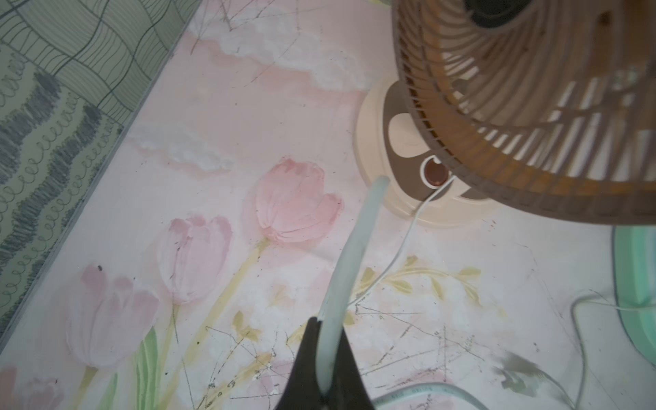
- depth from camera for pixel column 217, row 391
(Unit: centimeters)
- Roughly 25.1 cm.
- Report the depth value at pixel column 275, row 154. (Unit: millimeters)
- Pixel column 275, row 154 sits about 311 mm away.
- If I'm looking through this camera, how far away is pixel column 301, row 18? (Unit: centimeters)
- Somewhere near 36.0 cm.
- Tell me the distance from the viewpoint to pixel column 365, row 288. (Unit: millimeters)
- Around 278 mm.
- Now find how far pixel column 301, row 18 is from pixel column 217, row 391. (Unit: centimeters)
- Estimated: 48.0 cm.
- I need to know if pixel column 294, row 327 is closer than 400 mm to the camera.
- yes
